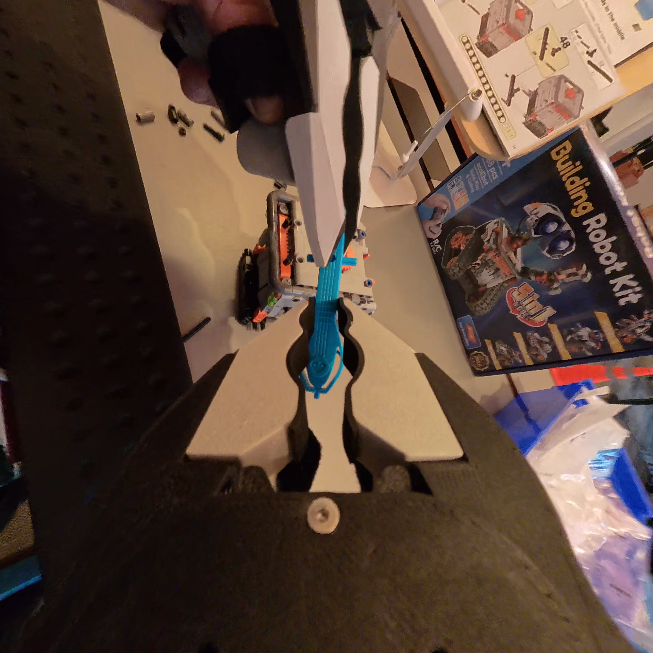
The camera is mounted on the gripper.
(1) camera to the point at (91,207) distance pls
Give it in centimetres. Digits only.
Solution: 21.8
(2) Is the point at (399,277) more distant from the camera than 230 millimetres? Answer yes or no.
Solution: yes
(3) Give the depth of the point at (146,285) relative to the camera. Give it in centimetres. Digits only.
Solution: 22.5
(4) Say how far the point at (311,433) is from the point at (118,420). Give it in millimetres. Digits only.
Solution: 162
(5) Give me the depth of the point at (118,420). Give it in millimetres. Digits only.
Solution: 191
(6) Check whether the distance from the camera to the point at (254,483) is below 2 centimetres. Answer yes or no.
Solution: no
